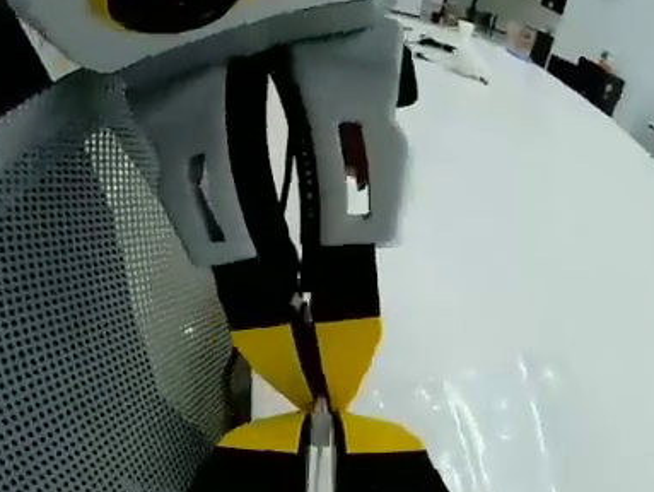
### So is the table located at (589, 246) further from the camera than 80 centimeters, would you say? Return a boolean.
False

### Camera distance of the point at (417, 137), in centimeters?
44.1 centimeters

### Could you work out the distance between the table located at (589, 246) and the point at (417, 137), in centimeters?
26.0 centimeters

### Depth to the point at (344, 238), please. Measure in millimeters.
102 millimeters

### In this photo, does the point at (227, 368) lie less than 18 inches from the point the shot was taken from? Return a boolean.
True

